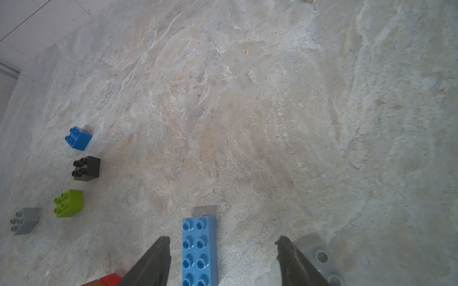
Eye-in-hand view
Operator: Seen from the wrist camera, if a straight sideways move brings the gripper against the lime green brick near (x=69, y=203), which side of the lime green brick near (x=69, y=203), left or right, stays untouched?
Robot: Left.
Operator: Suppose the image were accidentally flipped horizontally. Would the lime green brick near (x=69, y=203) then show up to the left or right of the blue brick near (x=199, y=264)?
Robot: Right.
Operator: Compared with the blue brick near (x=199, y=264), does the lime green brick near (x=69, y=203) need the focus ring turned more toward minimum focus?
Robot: No.
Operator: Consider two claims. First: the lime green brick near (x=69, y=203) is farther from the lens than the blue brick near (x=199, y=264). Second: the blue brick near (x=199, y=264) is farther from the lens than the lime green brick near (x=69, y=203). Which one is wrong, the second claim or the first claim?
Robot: The second claim.
